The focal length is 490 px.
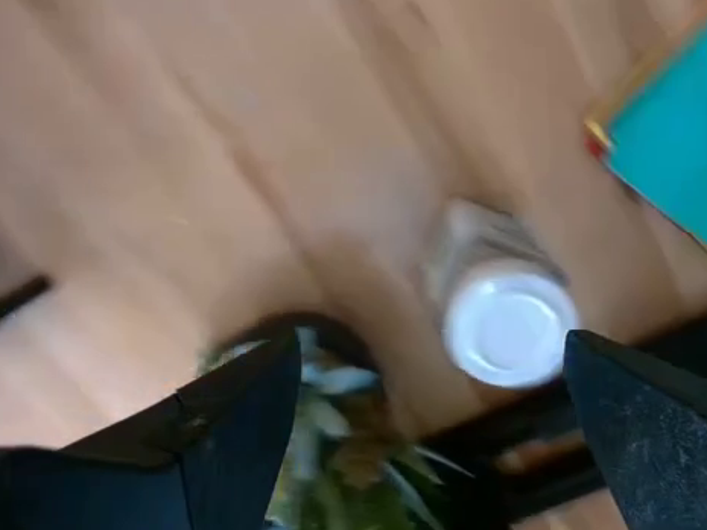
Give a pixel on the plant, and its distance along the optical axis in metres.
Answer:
[327,430], 0.207 metres

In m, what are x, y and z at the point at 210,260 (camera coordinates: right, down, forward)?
(-0.082, -0.003, 0.290)

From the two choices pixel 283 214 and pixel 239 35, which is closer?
pixel 239 35

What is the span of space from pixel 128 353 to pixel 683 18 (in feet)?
1.171

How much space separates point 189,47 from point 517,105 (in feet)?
0.550

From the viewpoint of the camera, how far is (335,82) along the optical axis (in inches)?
9.83

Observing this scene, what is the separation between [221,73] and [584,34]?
0.180 metres

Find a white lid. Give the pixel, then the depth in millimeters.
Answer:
[504, 316], 166 millimeters

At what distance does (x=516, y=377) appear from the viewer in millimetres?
173

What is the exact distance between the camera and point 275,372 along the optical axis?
0.088 meters

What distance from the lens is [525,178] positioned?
0.256m

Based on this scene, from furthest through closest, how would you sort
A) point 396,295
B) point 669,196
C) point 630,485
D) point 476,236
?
point 396,295 > point 669,196 > point 476,236 > point 630,485

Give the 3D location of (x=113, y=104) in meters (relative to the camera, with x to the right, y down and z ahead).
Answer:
(-0.126, -0.085, 0.265)

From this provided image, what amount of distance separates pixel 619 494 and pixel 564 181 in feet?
0.662

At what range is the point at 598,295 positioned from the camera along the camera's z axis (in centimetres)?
27.4

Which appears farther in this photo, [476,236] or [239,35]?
[239,35]

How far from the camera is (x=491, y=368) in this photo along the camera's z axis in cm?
17.3

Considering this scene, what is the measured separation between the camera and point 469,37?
0.236 metres

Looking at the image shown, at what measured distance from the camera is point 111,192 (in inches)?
11.11
